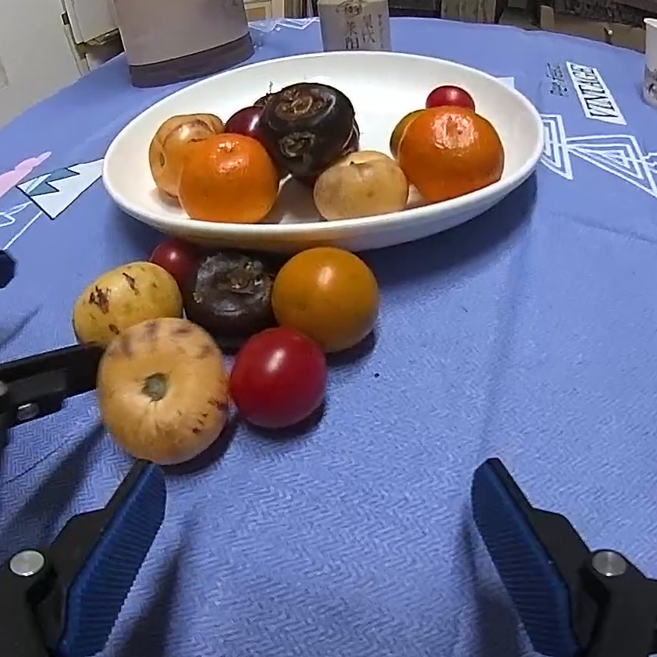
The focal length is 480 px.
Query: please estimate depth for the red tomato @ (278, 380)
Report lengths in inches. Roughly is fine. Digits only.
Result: 6
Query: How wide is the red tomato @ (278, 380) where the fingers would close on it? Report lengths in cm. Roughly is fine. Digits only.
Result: 3
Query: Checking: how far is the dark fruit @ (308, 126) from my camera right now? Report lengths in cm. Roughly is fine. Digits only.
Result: 19
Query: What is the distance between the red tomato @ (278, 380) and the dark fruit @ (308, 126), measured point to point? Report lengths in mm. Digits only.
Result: 114
